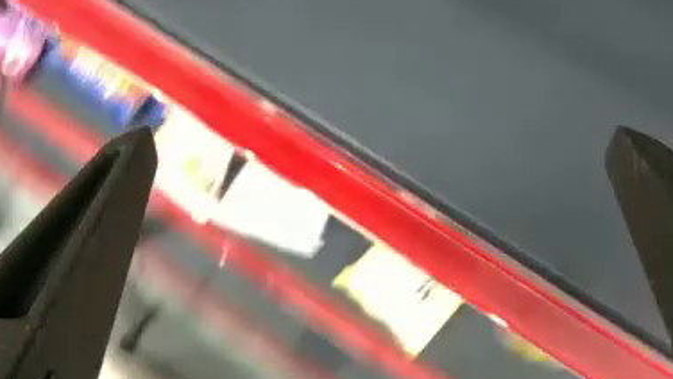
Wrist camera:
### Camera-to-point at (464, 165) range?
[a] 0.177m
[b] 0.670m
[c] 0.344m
[c] 0.344m

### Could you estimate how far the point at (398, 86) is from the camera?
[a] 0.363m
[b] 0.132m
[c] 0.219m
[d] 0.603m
[a] 0.363m

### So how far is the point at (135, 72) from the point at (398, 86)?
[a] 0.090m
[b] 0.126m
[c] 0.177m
[c] 0.177m

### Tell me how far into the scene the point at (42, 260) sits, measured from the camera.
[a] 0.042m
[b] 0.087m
[b] 0.087m

